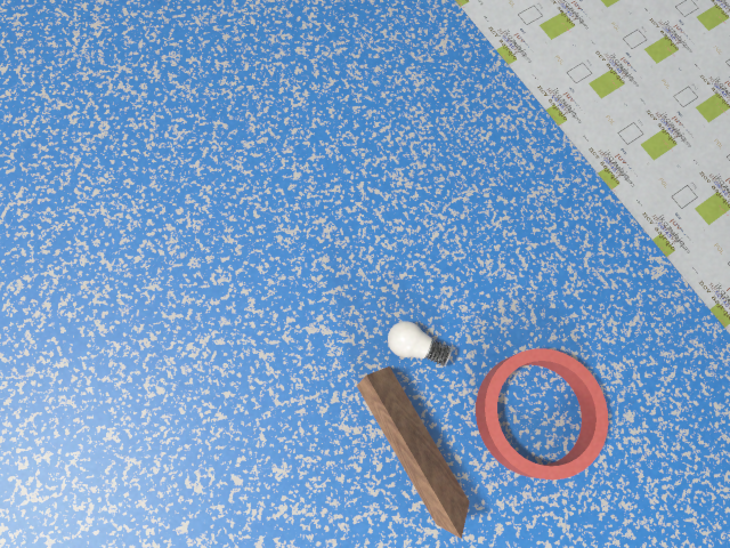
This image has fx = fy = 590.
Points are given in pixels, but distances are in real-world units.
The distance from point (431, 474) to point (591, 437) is 5 inches.
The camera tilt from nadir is 17 degrees.
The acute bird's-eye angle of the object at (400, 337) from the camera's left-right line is 22 degrees.
